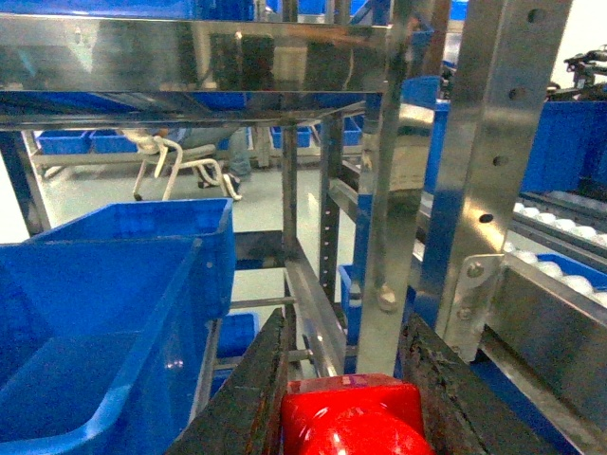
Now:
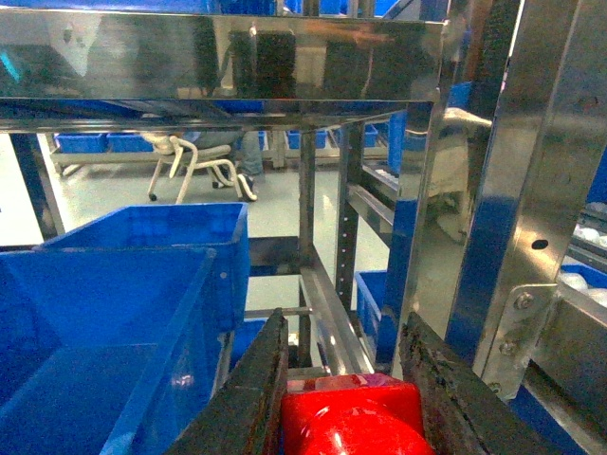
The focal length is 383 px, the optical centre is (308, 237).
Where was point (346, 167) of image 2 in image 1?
[327, 162]
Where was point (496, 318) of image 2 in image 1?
[452, 287]
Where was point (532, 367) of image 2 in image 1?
[487, 331]
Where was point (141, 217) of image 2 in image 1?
[128, 214]
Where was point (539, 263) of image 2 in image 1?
[486, 235]
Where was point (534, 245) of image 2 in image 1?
[481, 219]
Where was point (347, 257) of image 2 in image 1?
[330, 249]
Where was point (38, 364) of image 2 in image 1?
[30, 353]
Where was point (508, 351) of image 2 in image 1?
[465, 316]
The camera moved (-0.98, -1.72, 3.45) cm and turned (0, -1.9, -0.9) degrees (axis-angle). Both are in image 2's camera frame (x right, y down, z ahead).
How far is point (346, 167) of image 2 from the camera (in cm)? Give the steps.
In image 1: (327, 162)
Lens distortion: small
Without the rotation = (327, 162) rotated by (0, 1.9, 0.9) degrees = (341, 162)
Shift in x = 341 - 346 = -5 px, too small to triangulate
Depth by eye ~ 92.0 cm
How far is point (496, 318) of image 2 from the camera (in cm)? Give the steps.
In image 1: (452, 287)
Lens distortion: small
Without the rotation = (452, 287) rotated by (0, 1.9, 0.9) degrees = (466, 290)
Shift in x = 466 - 496 = -30 px
Pixels from centre = 466 - 308 = 158 px
Depth = (focal length * move right - pixels from centre * move ahead) / shift = (383 * (-0.98) - 158 * 3.45) / (-30) = (-375.34 - 545.1) / (-30) = -920.44 / (-30) = 30.7 cm
